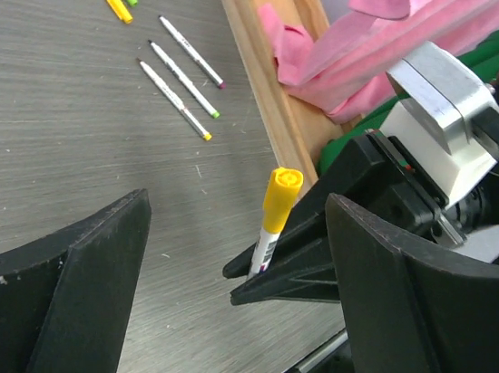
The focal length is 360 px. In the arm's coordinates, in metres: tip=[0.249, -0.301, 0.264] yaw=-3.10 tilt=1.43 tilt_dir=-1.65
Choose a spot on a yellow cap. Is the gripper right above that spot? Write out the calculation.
Yellow cap: at (285, 182)
Spot straight below the gripper: (56, 277)
Gap right in the picture ~ 0.011 m
Gap up in the picture ~ 0.006 m
Picture right, in the arm's axes = (cos(yaw), sin(yaw)) = (cos(-3.10), sin(-3.10)) = (-0.999, -0.042)
Picture up, in the arm's axes = (-sin(yaw), cos(yaw)) = (0.042, -0.999)
Move = gap right * picture right + gap up * picture up = 0.011 * (-0.999, -0.042) + 0.006 * (0.042, -0.999) = (-0.011, -0.006) m
Goal = tip + move = (0.249, -0.301) + (-0.011, -0.006) = (0.238, -0.307) m
Distance to move = sqrt((-0.011)**2 + (-0.006)**2) = 0.013 m
Lined up (within 0.02 m)? 0.013 < 0.02, so yes
